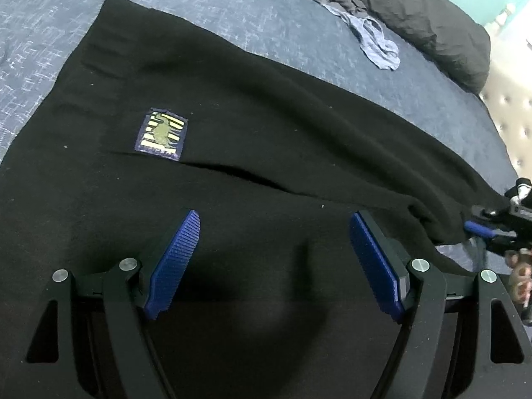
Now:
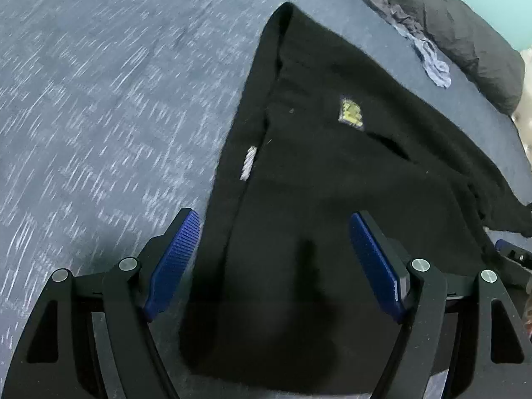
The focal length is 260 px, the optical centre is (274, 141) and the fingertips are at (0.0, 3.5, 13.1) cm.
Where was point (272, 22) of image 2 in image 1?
[93, 24]
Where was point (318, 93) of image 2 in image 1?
[118, 110]
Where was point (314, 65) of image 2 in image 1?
[122, 69]
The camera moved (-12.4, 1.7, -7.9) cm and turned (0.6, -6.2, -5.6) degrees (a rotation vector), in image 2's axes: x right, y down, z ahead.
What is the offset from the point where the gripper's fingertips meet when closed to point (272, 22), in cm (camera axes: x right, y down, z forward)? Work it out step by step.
Same point in image 1: (93, 24)
Lens distortion: too large to triangulate
Depth ≈ 26.0 cm
Right of the camera ≈ -0.2 cm
Down from the camera ≈ -12.9 cm
Offset = (right, down, depth) - fingertips = (-0.2, -12.9, 26.0) - (0.0, 3.5, 13.1) = (-0.2, -16.4, 12.9) cm
Between the fingers? no
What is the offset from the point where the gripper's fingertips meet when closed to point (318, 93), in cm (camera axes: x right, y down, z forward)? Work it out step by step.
Same point in image 1: (118, 110)
Lens distortion: too large to triangulate
Depth ≈ 23.0 cm
Right of the camera ≈ 4.0 cm
Down from the camera ≈ -4.4 cm
Offset = (right, down, depth) - fingertips = (4.0, -4.4, 23.0) - (0.0, 3.5, 13.1) = (4.0, -7.9, 9.9) cm
Between the fingers? no
